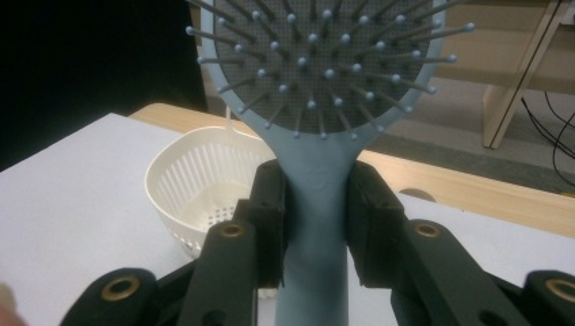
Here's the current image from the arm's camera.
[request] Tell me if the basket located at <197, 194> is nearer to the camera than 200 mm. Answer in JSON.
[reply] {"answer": false}
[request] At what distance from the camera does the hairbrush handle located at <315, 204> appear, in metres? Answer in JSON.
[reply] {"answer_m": 0.090}
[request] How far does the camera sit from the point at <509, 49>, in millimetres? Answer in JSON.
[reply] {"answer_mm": 1237}
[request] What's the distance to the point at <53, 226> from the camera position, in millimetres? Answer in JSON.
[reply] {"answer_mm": 348}
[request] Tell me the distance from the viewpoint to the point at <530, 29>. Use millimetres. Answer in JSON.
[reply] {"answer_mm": 1172}
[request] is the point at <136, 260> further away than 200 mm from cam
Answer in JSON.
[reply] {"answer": true}
